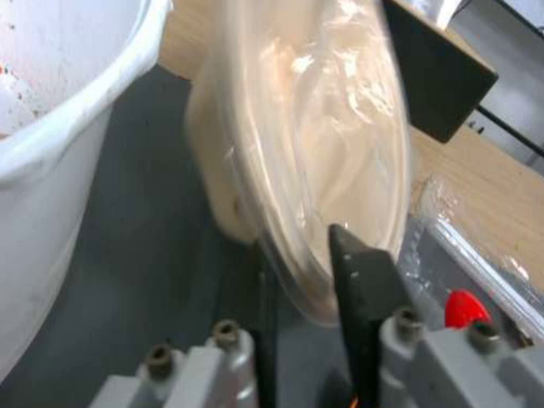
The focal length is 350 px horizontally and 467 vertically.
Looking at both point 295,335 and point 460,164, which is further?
point 460,164

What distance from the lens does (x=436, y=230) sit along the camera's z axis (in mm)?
292

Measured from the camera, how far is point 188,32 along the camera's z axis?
0.30 meters

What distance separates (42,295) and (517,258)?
0.40m

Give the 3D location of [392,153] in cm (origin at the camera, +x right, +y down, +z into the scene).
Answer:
(6.3, -2.0, 18.4)

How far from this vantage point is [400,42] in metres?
0.36

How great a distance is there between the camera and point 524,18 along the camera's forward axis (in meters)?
2.08

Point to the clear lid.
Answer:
(316, 129)

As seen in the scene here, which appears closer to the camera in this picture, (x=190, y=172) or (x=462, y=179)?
(x=190, y=172)

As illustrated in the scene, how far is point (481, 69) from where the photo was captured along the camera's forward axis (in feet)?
1.24

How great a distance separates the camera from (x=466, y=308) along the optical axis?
0.677 feet

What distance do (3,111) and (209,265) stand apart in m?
0.11

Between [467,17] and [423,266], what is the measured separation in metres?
2.58

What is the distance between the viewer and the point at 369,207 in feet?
0.57

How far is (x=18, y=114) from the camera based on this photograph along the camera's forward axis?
16.1cm

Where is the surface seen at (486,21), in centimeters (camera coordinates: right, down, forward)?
(141.2, -90.3, 233.2)

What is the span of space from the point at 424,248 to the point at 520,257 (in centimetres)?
16.2

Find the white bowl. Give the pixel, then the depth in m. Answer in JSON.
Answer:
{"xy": [14, 144], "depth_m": 0.051}

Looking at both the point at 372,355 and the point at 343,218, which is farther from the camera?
the point at 343,218
